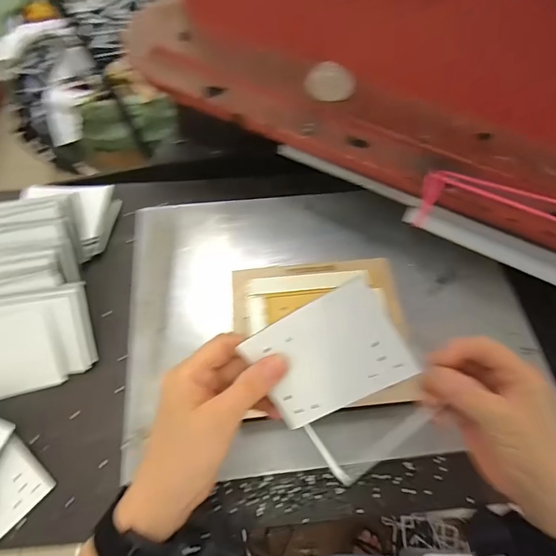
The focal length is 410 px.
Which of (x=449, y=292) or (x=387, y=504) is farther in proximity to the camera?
(x=449, y=292)

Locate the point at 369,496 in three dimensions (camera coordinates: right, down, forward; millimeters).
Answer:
(86, 206, 390)

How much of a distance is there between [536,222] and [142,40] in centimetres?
50.0

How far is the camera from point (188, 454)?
26.1cm

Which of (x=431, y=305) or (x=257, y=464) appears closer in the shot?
(x=257, y=464)

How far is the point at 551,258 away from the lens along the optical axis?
41.1 centimetres

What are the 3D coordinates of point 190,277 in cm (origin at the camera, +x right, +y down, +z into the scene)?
(-10.3, -0.1, 48.7)

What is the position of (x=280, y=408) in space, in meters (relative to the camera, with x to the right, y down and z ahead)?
(0.002, 0.094, 0.299)

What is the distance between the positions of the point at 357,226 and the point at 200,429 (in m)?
0.329

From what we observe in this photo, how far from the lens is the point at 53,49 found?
1.004m

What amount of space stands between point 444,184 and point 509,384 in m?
0.210

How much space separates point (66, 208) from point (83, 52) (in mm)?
768

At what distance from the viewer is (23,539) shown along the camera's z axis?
37.3 centimetres

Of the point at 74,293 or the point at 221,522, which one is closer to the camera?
the point at 221,522

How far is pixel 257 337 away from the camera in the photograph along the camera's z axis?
0.947ft

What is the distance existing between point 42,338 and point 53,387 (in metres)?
0.053

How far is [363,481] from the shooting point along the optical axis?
15.60 inches

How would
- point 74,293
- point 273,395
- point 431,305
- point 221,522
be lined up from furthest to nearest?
point 431,305, point 74,293, point 221,522, point 273,395

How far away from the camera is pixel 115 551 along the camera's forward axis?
252 mm

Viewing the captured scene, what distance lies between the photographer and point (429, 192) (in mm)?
423

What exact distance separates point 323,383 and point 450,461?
20.5 centimetres

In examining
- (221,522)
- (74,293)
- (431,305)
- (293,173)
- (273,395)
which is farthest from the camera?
(293,173)

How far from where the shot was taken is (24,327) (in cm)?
42.8
